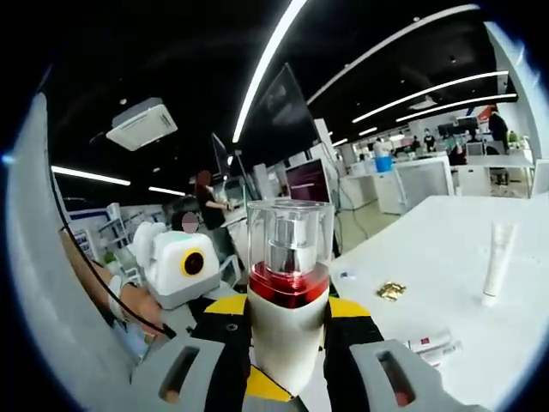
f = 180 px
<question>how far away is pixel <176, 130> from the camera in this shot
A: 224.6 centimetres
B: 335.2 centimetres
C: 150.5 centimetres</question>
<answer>A: 224.6 centimetres</answer>
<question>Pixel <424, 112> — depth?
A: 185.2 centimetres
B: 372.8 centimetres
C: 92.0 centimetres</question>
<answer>B: 372.8 centimetres</answer>
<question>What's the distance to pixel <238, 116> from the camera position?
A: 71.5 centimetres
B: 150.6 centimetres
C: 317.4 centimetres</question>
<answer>C: 317.4 centimetres</answer>
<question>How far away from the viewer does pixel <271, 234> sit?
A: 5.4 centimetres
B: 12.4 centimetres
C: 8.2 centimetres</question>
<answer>C: 8.2 centimetres</answer>
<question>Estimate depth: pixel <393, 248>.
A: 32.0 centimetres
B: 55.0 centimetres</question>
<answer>B: 55.0 centimetres</answer>
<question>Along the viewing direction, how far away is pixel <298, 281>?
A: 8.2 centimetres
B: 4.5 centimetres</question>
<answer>A: 8.2 centimetres</answer>
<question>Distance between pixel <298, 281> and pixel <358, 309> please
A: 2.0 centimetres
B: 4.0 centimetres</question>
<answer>B: 4.0 centimetres</answer>
